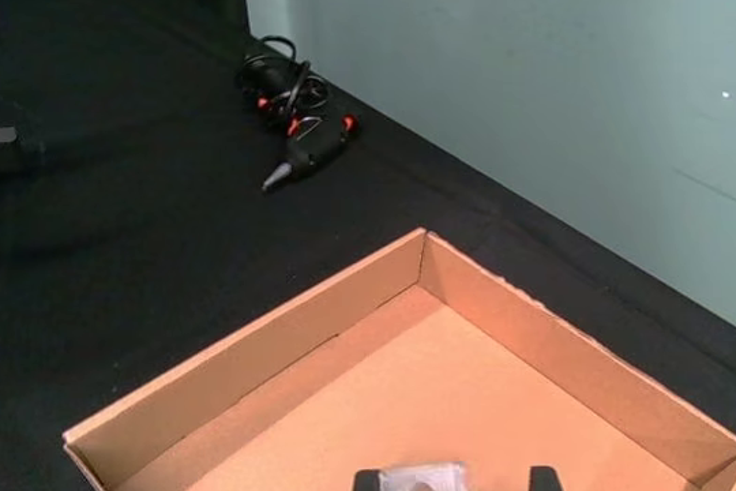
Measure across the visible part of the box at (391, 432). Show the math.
Physical size ~ 27.2 cm
Edges: (67, 432), (728, 432)
Size in pixels = 728 - 67 = 661 px
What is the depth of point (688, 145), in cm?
57.6
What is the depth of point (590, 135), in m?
0.653
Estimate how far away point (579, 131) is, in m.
0.662
